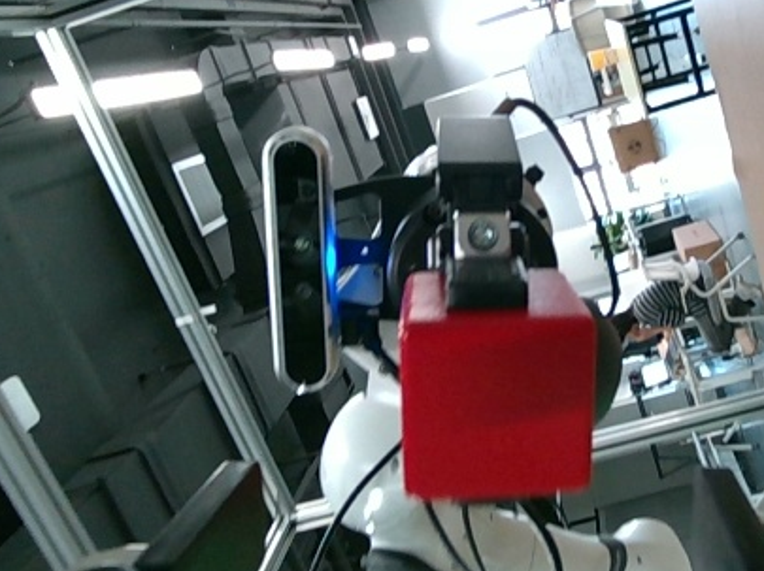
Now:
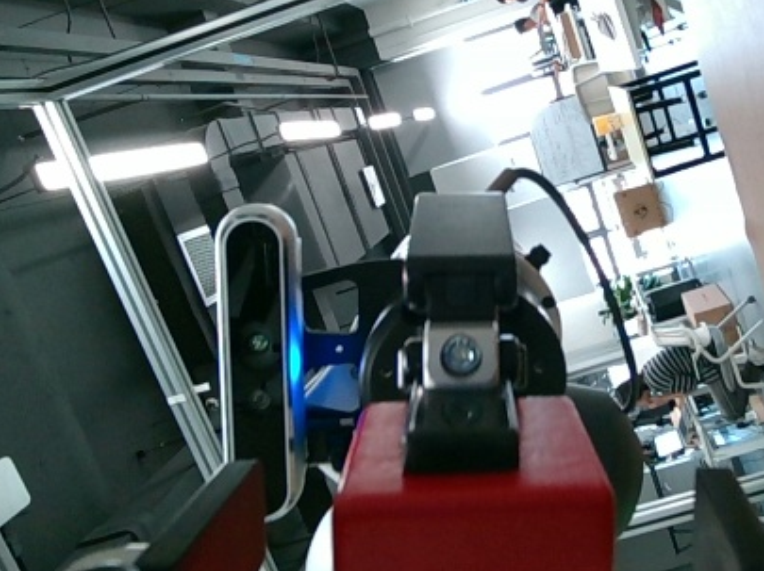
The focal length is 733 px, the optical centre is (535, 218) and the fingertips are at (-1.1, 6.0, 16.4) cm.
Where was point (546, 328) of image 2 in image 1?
[541, 230]
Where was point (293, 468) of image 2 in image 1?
[331, 349]
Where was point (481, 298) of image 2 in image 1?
[496, 195]
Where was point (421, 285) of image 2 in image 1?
[450, 184]
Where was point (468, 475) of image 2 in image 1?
[492, 310]
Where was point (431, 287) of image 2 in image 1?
[457, 186]
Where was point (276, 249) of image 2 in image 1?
[313, 166]
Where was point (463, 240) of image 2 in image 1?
[480, 150]
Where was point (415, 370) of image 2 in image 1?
[446, 247]
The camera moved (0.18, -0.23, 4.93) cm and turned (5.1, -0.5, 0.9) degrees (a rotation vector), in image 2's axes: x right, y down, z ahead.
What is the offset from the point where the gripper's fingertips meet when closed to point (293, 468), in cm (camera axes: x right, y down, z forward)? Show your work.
Same point in image 1: (331, 349)
Lens distortion: small
Without the rotation = (331, 349) rotated by (-5.1, 0.5, -0.9) degrees = (336, 420)
Disparity in y = 420 - 468 = -48 px
Pixels from centre = 420 - 218 = 202 px
Depth = (focal length * move down - pixels from centre * move ahead) / disparity = (733 * (-0.23) - 202 * 4.93) / (-48) = (-168.59 - 995.86) / (-48) = -1164.45 / (-48) = 24.3 cm
Right of the camera = (x - centre x) * depth / focal length = (293 - 535) * 24.3 / 733 = -8.0 cm
Down from the camera = (y - centre y) * depth / focal length = (468 - 218) * 24.3 / 733 = 8.3 cm
From the fingertips = (right, down, depth) - fingertips = (-8.0, 8.3, 24.3) - (-1.1, 6.0, 16.4) = (-6.9, 2.3, 7.9) cm
Between the fingers? no
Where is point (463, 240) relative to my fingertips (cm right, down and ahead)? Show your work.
Same point in image 1: (480, 150)
Lens distortion: small, but the parallax is too slight for a reliable depth
Depth ~ 16.8 cm
Right of the camera = (x - centre x) * depth / focal length = (463 - 535) * 16.8 / 733 = -1.7 cm
Down from the camera = (y - centre y) * depth / focal length = (240 - 218) * 16.8 / 733 = 0.5 cm
From the fingertips = (right, down, depth) - fingertips = (-1.7, 0.5, 16.8) - (-1.1, 6.0, 16.4) = (-0.6, -5.5, 0.4) cm
Between the fingers? no
